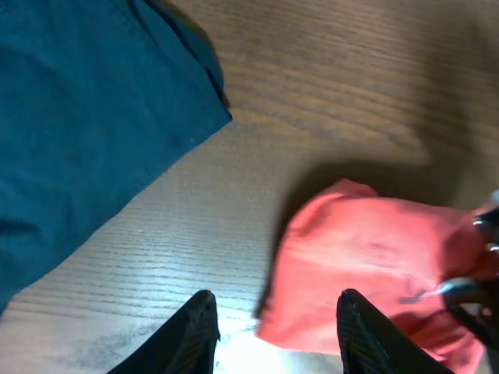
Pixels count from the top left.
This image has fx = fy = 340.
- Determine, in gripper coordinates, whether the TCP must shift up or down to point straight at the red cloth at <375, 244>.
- Down.
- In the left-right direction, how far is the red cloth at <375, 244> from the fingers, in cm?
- Right by 8.1 cm.
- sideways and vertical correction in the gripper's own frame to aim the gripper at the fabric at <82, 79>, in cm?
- Left by 12.6 cm, then up by 4.0 cm.
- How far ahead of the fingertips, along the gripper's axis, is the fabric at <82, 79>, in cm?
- About 15.4 cm.
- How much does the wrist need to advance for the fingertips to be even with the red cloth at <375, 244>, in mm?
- About 159 mm.
